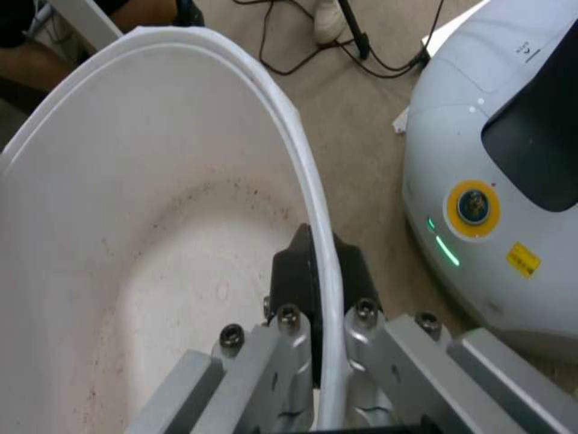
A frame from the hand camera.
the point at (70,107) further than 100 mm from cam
Yep.

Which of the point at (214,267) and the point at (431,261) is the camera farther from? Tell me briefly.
The point at (431,261), it's more distant.

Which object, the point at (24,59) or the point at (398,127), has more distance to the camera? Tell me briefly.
I'd go with the point at (24,59).

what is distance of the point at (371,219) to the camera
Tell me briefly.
842 mm.

